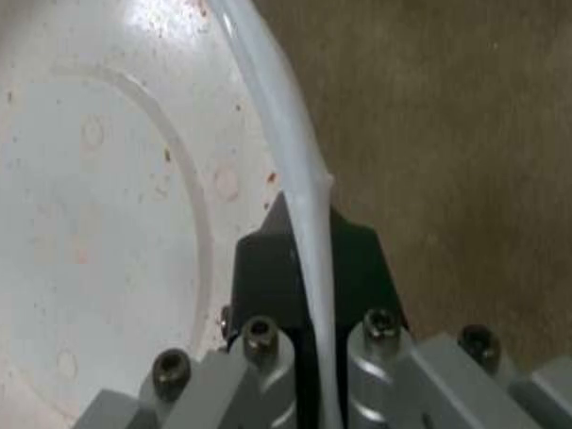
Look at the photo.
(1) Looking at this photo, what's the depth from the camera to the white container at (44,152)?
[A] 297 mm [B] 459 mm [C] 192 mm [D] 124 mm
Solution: C
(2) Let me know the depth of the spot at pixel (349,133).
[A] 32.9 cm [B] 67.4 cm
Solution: B
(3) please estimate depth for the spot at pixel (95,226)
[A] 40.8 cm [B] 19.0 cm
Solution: B
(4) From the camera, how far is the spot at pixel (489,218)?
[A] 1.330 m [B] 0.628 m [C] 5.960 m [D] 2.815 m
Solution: B
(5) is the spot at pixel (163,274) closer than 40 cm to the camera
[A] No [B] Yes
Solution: B
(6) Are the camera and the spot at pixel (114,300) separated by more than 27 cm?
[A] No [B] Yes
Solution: A
